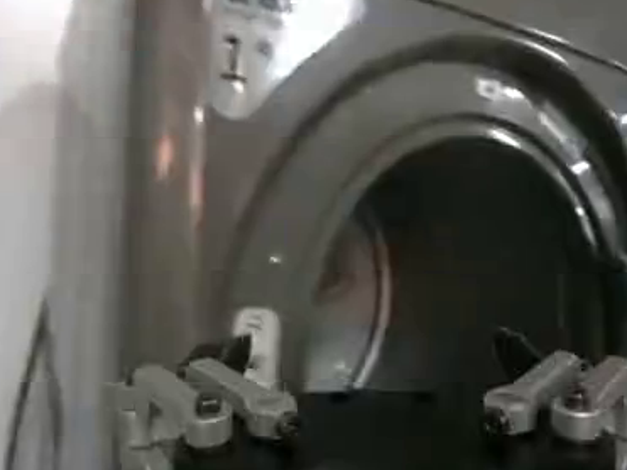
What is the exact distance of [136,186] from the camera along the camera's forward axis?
0.392 metres

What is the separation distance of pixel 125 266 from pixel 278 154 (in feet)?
0.439

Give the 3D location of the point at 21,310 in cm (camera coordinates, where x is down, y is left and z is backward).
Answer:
(13.7, 53.6, -106.3)

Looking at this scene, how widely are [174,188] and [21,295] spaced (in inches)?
32.14

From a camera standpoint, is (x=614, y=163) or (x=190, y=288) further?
(x=614, y=163)

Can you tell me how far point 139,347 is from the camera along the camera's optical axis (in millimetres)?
392

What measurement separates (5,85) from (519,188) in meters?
0.932

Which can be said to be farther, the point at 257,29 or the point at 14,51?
the point at 14,51

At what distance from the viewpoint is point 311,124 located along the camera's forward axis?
43.5cm

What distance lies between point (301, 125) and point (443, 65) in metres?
0.169

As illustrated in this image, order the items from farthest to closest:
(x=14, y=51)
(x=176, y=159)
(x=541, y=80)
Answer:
(x=14, y=51) → (x=541, y=80) → (x=176, y=159)

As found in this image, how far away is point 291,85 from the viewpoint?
1.378ft

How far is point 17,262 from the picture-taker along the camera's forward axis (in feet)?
3.473

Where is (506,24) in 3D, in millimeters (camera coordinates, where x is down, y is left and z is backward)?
(-208, -191, -530)

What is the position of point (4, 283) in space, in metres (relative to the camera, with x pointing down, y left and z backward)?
(0.086, 0.560, -1.049)

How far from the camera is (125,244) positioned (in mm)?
394

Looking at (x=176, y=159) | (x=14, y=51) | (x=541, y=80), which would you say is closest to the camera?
(x=176, y=159)

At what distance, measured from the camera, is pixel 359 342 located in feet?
3.985

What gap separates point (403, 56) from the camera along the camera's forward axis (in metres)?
0.473

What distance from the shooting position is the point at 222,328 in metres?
0.407

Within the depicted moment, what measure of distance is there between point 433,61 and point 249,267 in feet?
0.831

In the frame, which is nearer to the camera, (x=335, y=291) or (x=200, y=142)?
(x=200, y=142)

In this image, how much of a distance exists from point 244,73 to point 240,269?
0.142 m
